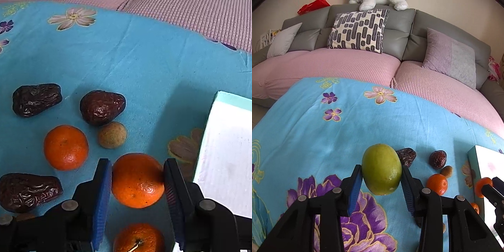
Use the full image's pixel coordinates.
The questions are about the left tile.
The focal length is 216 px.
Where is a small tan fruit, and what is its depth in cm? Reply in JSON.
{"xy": [112, 135], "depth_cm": 18.1}
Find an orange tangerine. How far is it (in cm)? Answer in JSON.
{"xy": [137, 179], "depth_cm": 11.0}
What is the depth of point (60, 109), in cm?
21.5
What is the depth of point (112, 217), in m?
0.149
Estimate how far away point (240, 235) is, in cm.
6.2
